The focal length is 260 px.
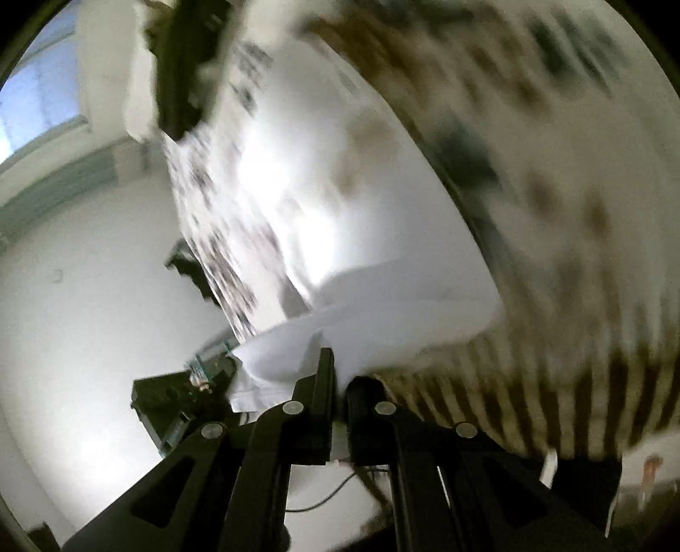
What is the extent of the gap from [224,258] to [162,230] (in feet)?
5.018

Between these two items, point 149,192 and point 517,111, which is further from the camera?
point 149,192

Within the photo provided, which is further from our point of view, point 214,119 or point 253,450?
point 214,119

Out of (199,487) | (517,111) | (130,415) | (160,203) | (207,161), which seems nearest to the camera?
(199,487)

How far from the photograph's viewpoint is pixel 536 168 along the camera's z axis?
11.1 centimetres

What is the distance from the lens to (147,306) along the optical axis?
1.484m

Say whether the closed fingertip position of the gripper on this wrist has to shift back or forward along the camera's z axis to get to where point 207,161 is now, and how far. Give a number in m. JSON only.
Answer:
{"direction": "forward", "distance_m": 0.358}

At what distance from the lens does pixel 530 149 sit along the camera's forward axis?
0.108m

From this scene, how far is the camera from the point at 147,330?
1451mm

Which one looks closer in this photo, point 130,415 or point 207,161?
point 207,161

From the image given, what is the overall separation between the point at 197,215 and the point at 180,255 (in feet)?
3.239

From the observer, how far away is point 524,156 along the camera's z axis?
0.375 ft

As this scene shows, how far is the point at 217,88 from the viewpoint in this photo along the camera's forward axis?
0.325 m

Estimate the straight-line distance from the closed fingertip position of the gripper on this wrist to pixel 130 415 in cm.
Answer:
194.5

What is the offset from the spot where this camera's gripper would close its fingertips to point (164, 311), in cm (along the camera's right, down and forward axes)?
(-119.4, 9.1, 141.6)

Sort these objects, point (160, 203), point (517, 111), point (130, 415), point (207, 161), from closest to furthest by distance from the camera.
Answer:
point (517, 111), point (207, 161), point (130, 415), point (160, 203)

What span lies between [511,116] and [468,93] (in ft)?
0.114

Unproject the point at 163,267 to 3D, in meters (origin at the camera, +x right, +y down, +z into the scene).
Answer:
(-1.248, -0.191, 1.607)

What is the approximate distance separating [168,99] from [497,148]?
490 mm

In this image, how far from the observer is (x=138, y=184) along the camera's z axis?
54.65 inches

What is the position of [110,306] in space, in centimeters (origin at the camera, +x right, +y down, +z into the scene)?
(-157.5, 8.9, 132.5)

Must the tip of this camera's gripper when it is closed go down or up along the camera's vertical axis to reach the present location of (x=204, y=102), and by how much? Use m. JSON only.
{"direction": "up", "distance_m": 0.405}

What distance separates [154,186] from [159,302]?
2.963 feet

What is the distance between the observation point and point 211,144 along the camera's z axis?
441 millimetres

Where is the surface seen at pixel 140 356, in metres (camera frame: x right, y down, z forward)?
(-1.321, 0.428, 1.377)

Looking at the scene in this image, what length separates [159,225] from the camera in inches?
64.91

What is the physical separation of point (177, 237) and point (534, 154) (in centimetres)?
211.2
